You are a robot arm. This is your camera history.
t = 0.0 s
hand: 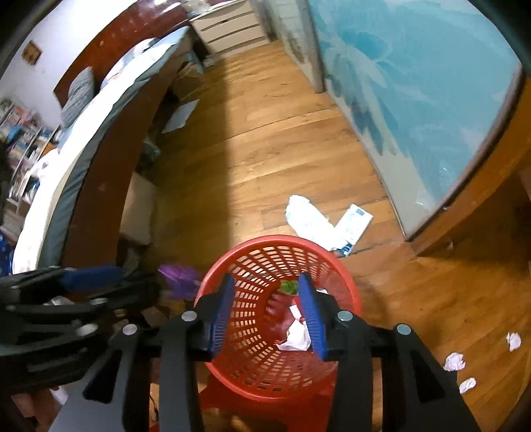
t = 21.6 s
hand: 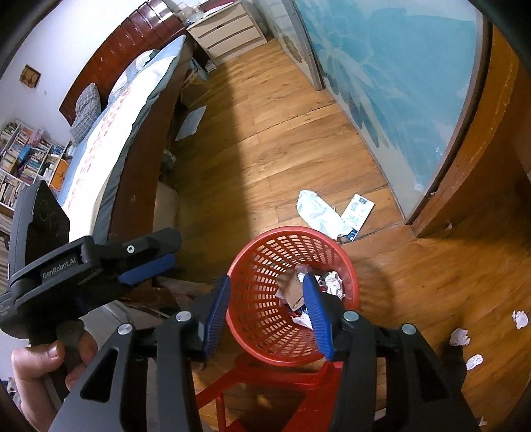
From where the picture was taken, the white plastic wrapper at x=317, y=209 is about 65.1cm away.
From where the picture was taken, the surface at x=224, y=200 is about 82.6cm away.
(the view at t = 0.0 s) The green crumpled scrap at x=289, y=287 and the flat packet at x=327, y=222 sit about 20.8cm from each other.
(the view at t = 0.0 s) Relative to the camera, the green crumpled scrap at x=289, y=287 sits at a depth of 51.5cm.
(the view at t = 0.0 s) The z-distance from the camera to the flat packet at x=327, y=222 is 56.4cm.
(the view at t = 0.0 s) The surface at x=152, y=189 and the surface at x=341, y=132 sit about 82.5cm from each other.
